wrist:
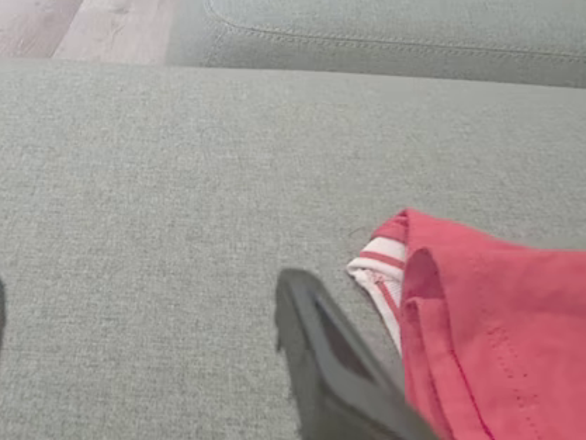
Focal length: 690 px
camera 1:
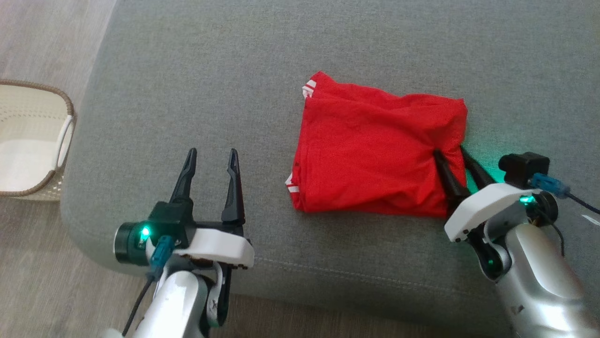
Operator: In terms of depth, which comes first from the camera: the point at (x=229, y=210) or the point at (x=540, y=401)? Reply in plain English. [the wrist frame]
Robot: The point at (x=540, y=401).
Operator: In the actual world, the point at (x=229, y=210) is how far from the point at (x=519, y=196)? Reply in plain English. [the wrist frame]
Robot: That's roughly 0.134 metres.
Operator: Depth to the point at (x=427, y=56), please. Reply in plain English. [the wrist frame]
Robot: It's 0.653 metres away.
